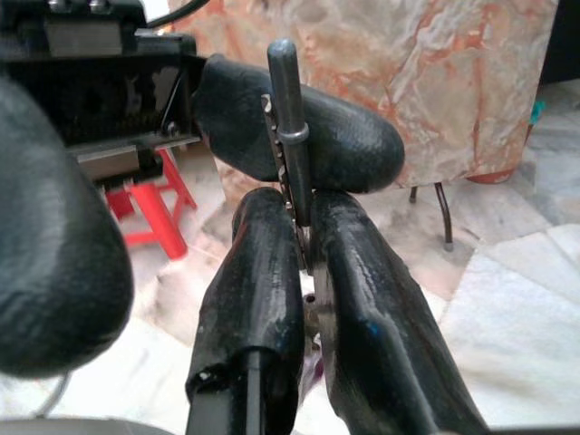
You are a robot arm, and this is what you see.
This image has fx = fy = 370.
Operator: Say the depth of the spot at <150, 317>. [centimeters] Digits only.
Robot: 110.7
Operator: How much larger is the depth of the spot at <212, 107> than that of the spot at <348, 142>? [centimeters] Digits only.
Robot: 3.4
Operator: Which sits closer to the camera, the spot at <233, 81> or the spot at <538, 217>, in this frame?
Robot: spot at <233, 81>
